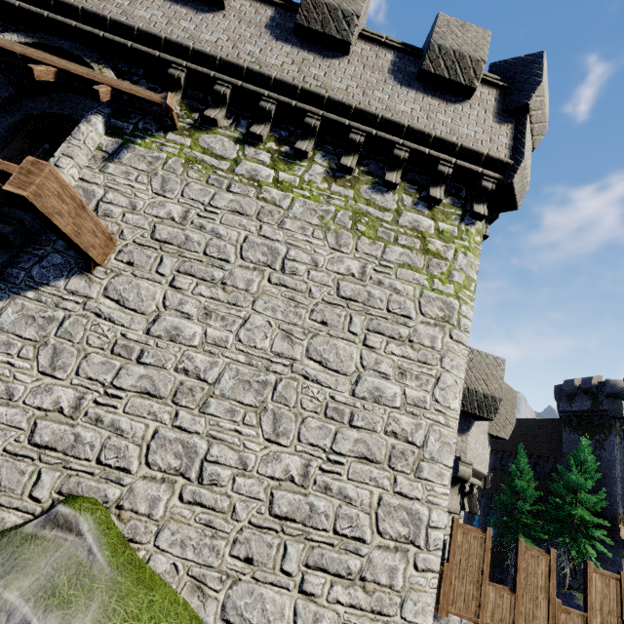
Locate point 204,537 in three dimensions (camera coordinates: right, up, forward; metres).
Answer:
(-1.48, -3.09, 4.28)

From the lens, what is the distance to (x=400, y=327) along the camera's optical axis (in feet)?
18.7

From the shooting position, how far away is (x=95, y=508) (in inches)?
161

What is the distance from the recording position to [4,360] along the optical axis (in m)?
4.65

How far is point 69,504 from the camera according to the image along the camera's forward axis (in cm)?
396

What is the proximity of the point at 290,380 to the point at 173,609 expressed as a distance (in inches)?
123

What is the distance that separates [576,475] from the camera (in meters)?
27.2

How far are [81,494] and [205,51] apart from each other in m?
8.34

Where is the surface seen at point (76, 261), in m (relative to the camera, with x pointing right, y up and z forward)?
(-3.98, 0.85, 5.28)

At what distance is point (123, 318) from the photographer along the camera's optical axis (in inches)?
200

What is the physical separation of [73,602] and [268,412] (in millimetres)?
2859

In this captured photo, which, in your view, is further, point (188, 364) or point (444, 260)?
point (444, 260)

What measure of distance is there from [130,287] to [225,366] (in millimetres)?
2123

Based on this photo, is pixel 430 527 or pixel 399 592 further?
pixel 430 527

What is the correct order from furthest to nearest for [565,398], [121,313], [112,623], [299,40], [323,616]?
[565,398]
[299,40]
[121,313]
[323,616]
[112,623]

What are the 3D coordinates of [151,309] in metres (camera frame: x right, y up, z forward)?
(-2.67, 0.04, 5.19)

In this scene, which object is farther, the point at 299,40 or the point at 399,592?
the point at 299,40

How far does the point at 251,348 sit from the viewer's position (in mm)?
5203

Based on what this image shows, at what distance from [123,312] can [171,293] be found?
786 mm

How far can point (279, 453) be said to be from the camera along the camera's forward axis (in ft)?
15.6

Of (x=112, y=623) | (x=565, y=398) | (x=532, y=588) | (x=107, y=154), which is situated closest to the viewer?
(x=112, y=623)

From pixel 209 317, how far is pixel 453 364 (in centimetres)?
441

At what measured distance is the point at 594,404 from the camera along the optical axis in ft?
110
